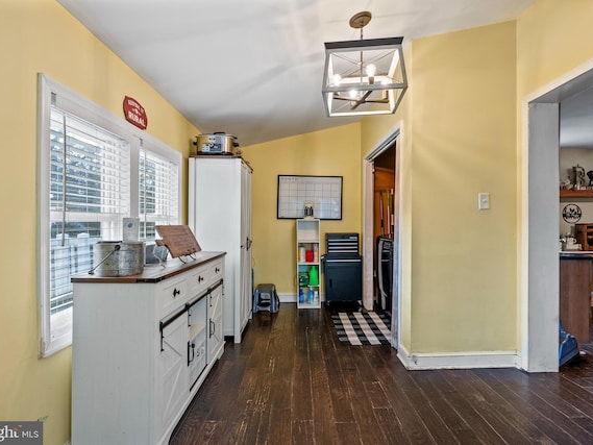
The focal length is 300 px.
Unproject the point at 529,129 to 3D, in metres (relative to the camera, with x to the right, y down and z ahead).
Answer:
(1.84, -0.73, 2.34)

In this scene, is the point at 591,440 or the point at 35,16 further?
the point at 591,440

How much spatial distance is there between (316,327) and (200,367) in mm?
1524

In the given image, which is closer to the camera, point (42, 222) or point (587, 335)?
point (42, 222)

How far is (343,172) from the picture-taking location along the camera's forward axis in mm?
4498

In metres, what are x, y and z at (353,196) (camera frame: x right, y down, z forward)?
(0.86, -0.39, 4.50)

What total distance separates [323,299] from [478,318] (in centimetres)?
228

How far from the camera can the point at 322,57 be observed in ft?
7.85

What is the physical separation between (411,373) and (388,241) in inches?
70.9

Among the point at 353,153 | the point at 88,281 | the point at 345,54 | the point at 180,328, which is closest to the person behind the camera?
the point at 88,281

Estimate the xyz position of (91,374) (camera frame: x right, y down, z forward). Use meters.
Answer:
(-1.02, 0.75, 1.53)

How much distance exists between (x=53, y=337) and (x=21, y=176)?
0.78 meters

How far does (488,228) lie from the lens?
2.46 metres

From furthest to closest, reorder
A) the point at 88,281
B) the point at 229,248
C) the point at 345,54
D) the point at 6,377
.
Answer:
the point at 229,248, the point at 345,54, the point at 88,281, the point at 6,377

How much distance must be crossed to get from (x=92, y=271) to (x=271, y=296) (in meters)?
2.62

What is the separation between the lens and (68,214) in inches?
63.8

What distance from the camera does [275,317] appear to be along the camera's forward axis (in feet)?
12.5

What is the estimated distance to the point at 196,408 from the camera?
77.5 inches

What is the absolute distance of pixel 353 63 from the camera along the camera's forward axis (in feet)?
8.12

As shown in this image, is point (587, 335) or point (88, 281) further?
point (587, 335)

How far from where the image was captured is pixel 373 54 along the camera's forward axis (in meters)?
2.40

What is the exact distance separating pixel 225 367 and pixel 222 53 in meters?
2.39

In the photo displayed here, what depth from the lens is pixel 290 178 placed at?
4453mm
